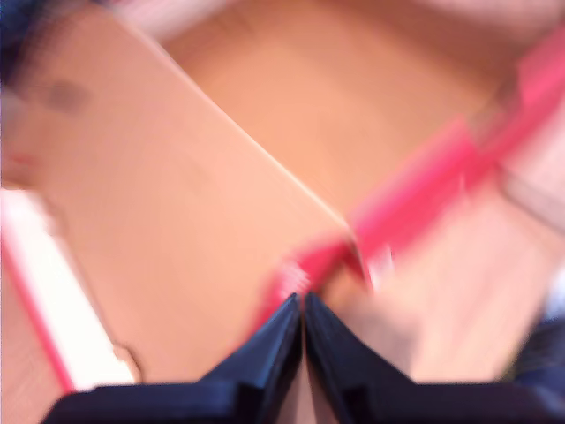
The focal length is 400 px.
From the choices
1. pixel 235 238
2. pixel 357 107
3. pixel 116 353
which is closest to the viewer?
pixel 235 238

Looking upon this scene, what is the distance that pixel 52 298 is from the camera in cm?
31.0

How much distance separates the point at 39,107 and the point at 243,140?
0.944 ft

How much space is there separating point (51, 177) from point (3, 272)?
0.334ft

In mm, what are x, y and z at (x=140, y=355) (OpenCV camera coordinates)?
(-110, 98, 290)

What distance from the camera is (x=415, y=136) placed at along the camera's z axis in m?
0.349

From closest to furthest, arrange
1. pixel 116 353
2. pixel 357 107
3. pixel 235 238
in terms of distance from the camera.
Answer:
pixel 235 238 < pixel 116 353 < pixel 357 107

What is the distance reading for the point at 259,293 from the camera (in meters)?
0.227

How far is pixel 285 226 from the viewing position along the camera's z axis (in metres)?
0.220

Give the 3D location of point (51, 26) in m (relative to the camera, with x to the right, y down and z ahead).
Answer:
(-0.237, -0.191, 0.393)

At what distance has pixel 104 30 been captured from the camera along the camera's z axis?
362 mm

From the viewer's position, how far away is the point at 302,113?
390mm

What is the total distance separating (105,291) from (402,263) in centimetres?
23.2

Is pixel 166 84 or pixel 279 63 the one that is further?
pixel 279 63

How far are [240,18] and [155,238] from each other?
30.5 centimetres

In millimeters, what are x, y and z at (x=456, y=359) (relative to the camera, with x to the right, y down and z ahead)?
(108, 92, 264)

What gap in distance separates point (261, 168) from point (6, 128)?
0.329m

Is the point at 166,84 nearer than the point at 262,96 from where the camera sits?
Yes

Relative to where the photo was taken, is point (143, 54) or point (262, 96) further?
point (262, 96)

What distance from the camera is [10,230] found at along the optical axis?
0.346 m

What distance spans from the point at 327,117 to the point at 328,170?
0.060 meters

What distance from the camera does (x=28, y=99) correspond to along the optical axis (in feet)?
1.317

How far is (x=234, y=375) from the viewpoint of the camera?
8.2 cm
